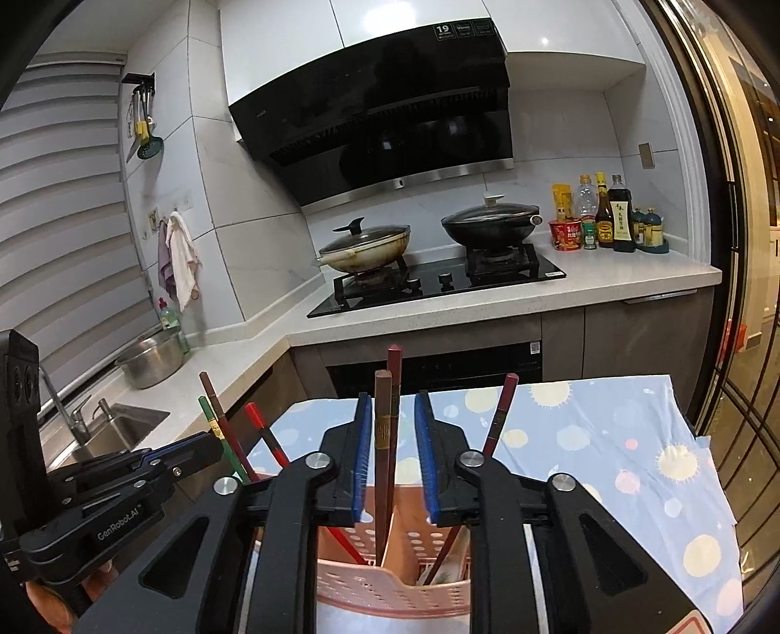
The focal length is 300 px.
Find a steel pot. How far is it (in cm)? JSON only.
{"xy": [366, 249], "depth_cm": 89.4}
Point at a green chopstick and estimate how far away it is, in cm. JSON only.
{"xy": [239, 469], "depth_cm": 20.4}
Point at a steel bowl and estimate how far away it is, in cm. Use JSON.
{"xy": [152, 357], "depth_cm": 68.1}
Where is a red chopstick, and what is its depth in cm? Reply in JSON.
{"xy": [250, 408], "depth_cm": 20.4}
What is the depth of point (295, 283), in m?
1.150
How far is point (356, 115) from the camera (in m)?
0.773
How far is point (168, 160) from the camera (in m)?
0.674
